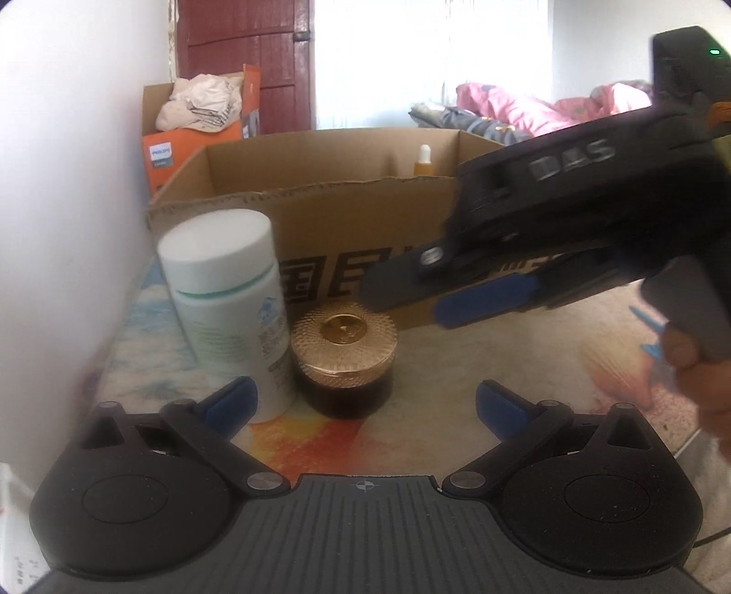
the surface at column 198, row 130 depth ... 40.1in
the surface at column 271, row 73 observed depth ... 61.9in
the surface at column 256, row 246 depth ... 4.9in
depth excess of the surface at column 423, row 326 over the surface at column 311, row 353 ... 3.3in
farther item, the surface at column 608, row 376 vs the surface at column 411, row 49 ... the surface at column 411, row 49
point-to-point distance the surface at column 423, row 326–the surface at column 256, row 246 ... 5.9in
